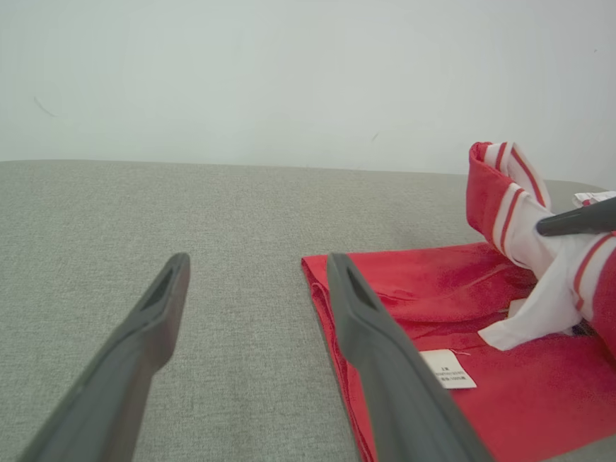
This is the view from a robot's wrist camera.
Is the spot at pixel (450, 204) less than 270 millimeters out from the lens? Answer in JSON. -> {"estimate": false}
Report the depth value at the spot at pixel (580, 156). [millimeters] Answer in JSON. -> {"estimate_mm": 827}
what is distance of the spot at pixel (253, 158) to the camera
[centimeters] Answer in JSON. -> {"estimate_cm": 62.9}
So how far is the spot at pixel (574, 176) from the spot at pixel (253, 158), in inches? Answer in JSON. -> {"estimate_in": 29.2}
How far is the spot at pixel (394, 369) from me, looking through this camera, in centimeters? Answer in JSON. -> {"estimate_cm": 7.2}
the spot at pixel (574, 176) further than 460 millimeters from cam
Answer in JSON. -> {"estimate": true}
